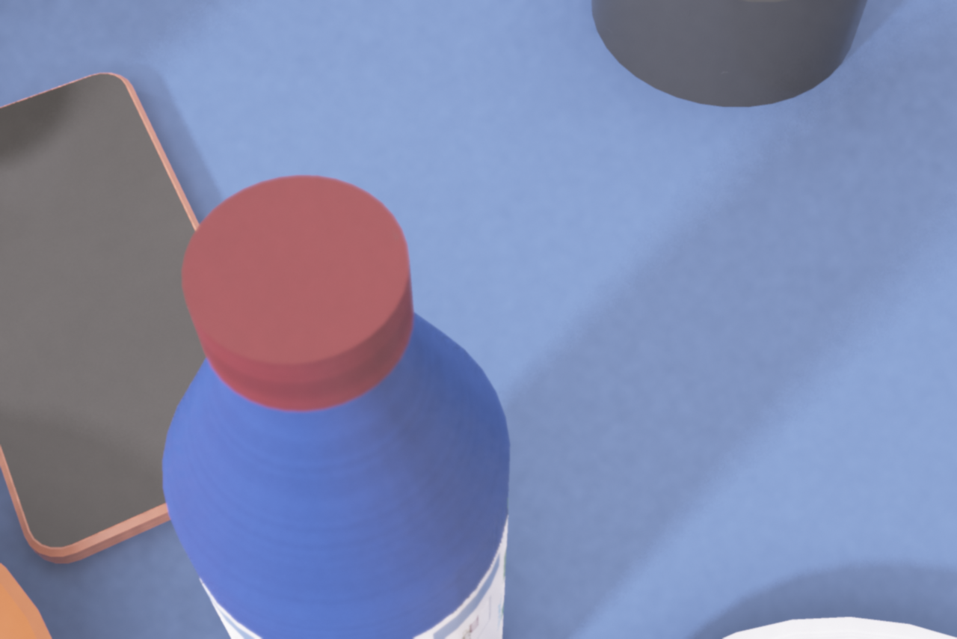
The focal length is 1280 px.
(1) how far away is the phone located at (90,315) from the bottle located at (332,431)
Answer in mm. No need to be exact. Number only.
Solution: 216
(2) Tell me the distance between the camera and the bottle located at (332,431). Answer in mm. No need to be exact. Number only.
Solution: 180
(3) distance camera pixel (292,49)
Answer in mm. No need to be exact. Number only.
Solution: 440
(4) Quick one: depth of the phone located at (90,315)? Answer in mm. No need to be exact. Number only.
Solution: 374
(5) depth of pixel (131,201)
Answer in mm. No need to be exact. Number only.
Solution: 396
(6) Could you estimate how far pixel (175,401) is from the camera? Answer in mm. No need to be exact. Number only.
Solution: 360
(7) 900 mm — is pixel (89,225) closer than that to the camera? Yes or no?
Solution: yes
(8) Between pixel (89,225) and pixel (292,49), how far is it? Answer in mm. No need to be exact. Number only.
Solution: 98
